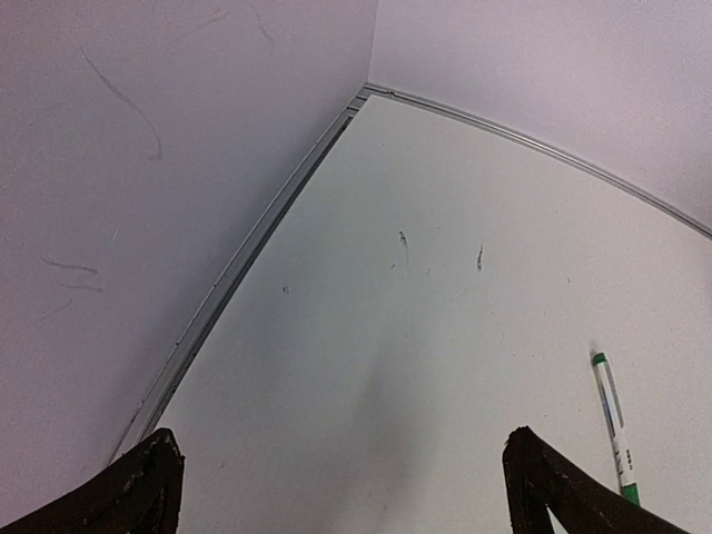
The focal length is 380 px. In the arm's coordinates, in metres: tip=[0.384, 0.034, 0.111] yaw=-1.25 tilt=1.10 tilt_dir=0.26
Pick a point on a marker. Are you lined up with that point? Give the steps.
Marker: pixel (604, 377)
Spot straight below the gripper: (325, 480)
Error right in the picture ~ 0.204 m
Error up in the picture ~ 0.052 m
Picture right, in the arm's axes = (cos(yaw), sin(yaw)) = (cos(-1.25), sin(-1.25)) = (0.315, -0.949)
Picture up, in the arm's axes = (-sin(yaw), cos(yaw)) = (0.949, 0.315)
Move = error right * picture right + error up * picture up = 0.204 * (0.315, -0.949) + 0.052 * (0.949, 0.315) = (0.114, -0.177) m
Goal = tip + move = (0.384, 0.034) + (0.114, -0.177) = (0.498, -0.143) m
Length of the move = sqrt(0.114**2 + (-0.177)**2) = 0.211 m
Lined up (within 0.02 m)? 0.211 >= 0.02, so no
